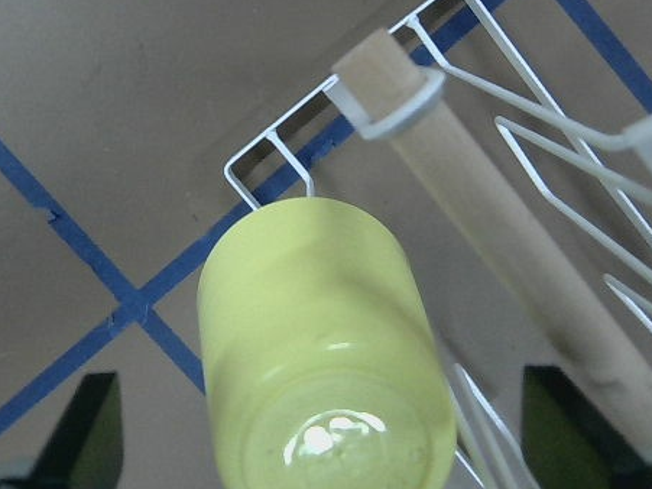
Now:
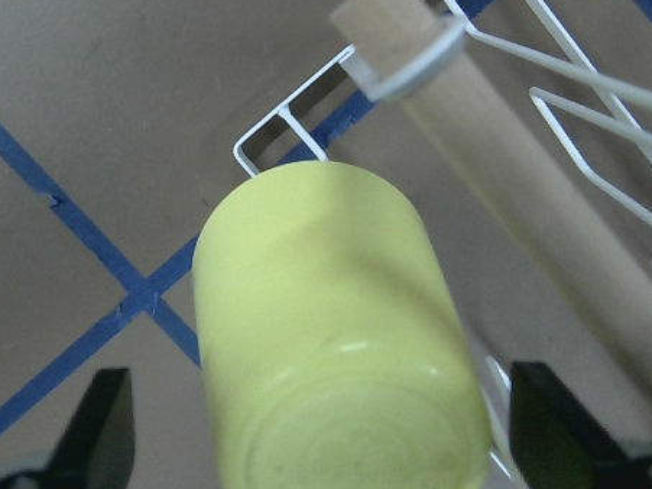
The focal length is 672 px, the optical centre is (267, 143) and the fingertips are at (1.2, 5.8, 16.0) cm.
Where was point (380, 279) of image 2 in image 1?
[363, 293]
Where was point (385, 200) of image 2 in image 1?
[366, 222]
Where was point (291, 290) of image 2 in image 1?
[285, 302]
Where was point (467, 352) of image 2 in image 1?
[437, 356]
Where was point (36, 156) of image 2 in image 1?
[36, 174]
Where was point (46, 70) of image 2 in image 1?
[49, 92]
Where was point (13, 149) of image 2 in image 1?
[14, 167]
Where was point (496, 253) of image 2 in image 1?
[464, 268]
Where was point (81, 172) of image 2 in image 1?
[79, 189]
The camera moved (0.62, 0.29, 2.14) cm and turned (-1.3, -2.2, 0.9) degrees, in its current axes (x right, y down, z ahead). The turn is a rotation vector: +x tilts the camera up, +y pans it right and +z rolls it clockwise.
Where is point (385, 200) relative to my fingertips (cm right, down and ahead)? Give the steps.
In image 1: (366, 222)
Lens distortion: small
With the camera's turn undone = (366, 222) rotated by (1.3, 2.2, -0.9) degrees = (393, 205)
Parallax in x = 393 - 385 = 8 px, too small to triangulate
Depth by eye ≈ 19.9 cm
Right of the camera = (x - centre x) × depth / focal length = (385 - 267) × 19.9 / 672 = 3.5 cm
Down from the camera = (y - centre y) × depth / focal length = (200 - 143) × 19.9 / 672 = 1.7 cm
Offset = (right, down, depth) - fingertips = (3.5, 1.7, 19.9) - (1.2, 5.8, 16.0) = (2.3, -4.1, 3.9) cm
Between the fingers? no
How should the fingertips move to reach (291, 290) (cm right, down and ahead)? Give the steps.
In image 1: (285, 302)
Lens distortion: small
With the camera's turn undone = (285, 302) rotated by (1.3, 2.2, -0.9) degrees = (313, 286)
Parallax in x = 313 - 291 = 22 px
Pixels from centre = 313 - 267 = 46 px
Depth = (focal length × move right - pixels from centre × move ahead) / parallax = (672 × 0.62 - 46 × 2.14) / 22 = (416.64 - 98.44) / 22 = 318.2 / 22 = 14.5 cm
Right of the camera = (x - centre x) × depth / focal length = (291 - 267) × 14.5 / 672 = 0.5 cm
Down from the camera = (y - centre y) × depth / focal length = (290 - 143) × 14.5 / 672 = 3.2 cm
Offset = (right, down, depth) - fingertips = (0.5, 3.2, 14.5) - (1.2, 5.8, 16.0) = (-0.7, -2.6, -1.5) cm
Between the fingers? no
